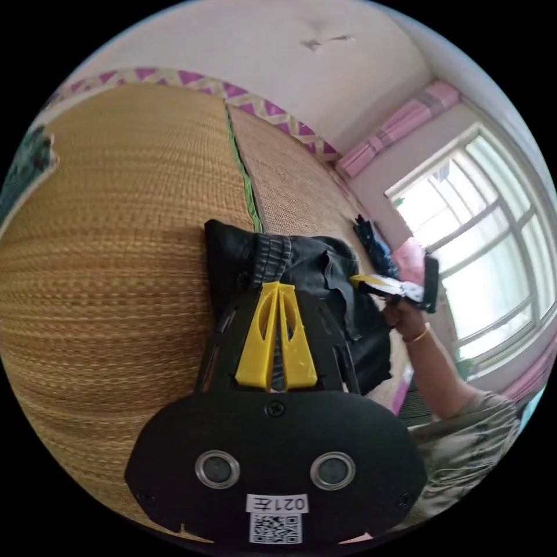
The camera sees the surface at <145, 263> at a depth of 167 millimetres.
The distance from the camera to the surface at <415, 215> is 1458 millimetres.
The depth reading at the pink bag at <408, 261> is 1172 millimetres.
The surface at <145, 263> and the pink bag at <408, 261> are 1647 millimetres apart.
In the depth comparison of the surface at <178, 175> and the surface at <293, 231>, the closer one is the surface at <178, 175>.
